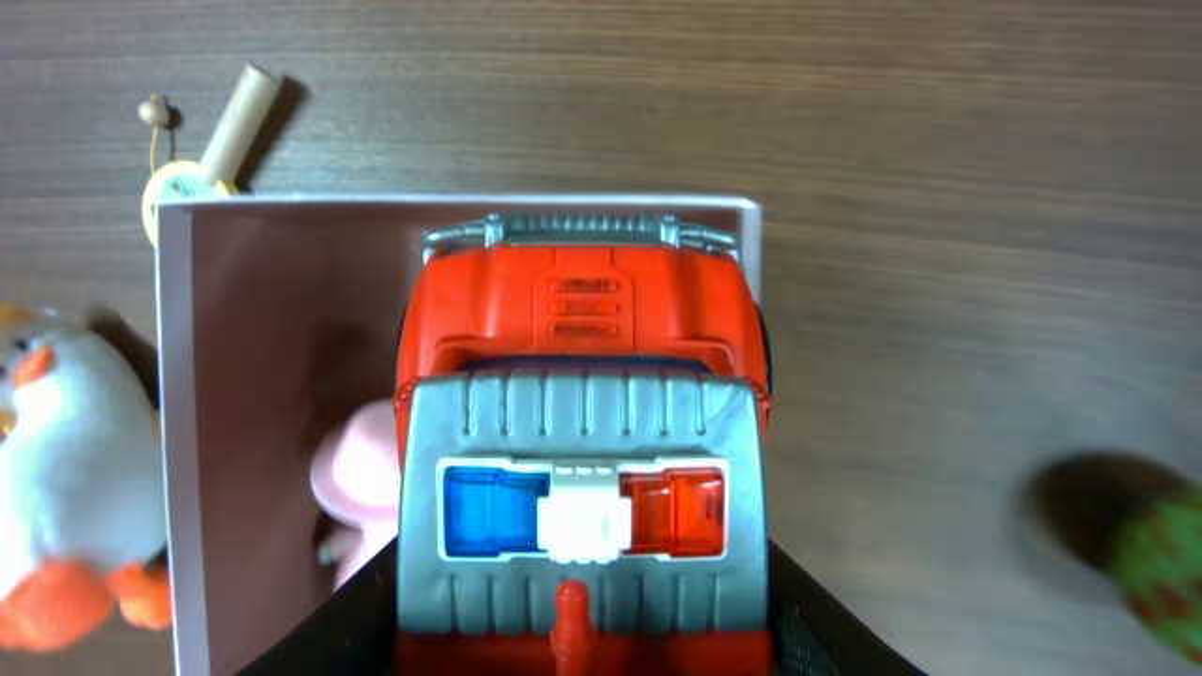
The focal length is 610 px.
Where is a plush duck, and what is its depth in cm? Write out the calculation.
Pixel: (81, 459)
Edges: (85, 329), (85, 633)
Size in pixels = 633 − 329 = 304 px
True size ≈ 13.6 cm
Depth = focal length × true size ÷ size in pixels = 610 × 13.6 ÷ 304 = 27.3 cm
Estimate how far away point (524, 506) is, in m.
0.067
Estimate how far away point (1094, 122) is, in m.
0.242
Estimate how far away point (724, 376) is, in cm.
7.2
